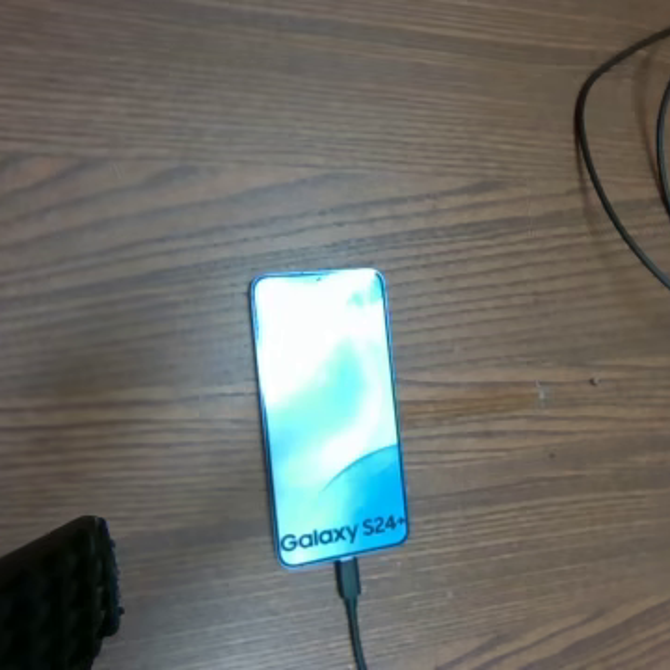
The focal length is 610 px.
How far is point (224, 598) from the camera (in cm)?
31.8
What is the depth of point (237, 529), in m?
0.322
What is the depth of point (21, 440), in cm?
29.0
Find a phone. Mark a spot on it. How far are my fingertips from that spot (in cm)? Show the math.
Where the fingertips would meet: at (403, 550), depth ≈ 9.5 cm
Phone: at (319, 309), depth ≈ 33.7 cm
Forward = object depth - fingertip depth = 33.7 - 9.5 = 24.2 cm
Right of the fingertips ≈ -4.9 cm
Down from the fingertips ≈ -4.8 cm
Distance = √(forward² + right² + down²) = √(24.2² + (-4.9)² + (-4.8)²) = 25.2 cm
